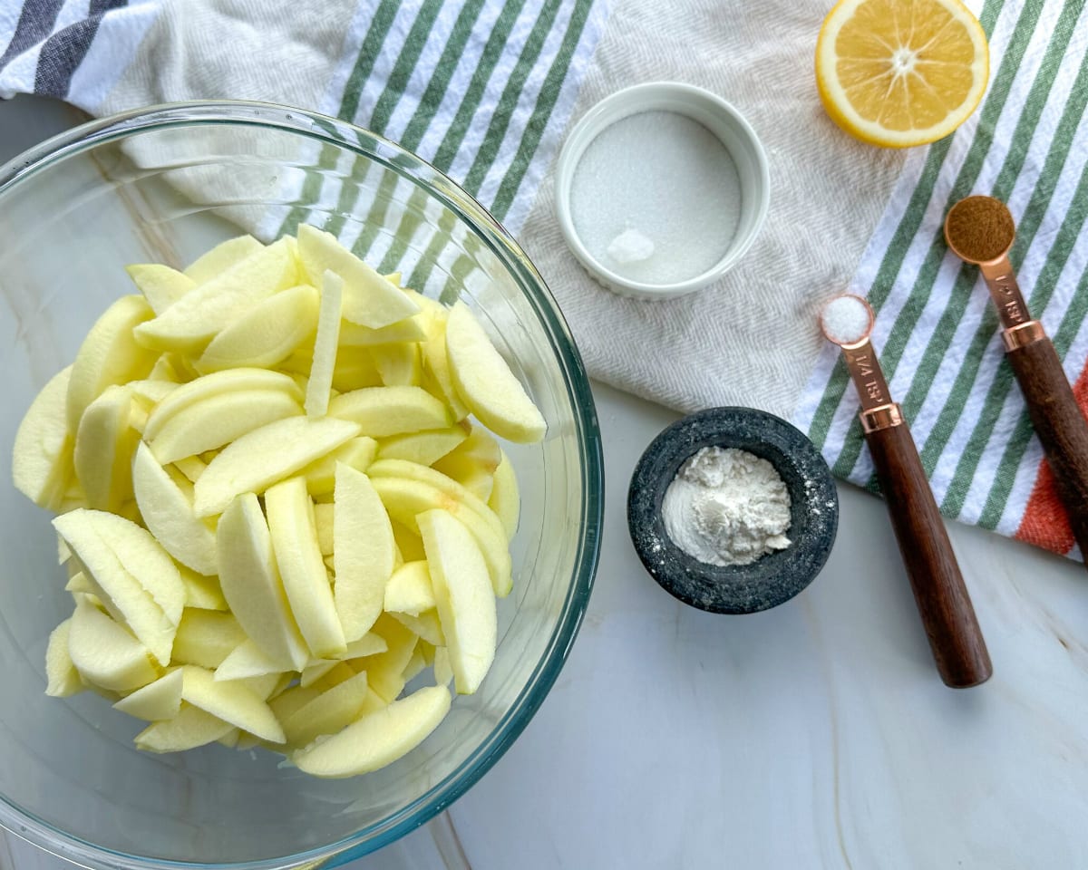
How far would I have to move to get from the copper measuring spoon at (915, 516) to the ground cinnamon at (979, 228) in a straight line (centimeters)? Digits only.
11.5
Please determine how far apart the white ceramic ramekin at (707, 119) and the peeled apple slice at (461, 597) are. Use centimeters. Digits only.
22.3
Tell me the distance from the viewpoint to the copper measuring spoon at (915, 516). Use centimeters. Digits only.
50.9
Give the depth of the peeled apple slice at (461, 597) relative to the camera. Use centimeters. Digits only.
41.1
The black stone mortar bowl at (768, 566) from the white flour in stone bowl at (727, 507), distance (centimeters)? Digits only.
2.8
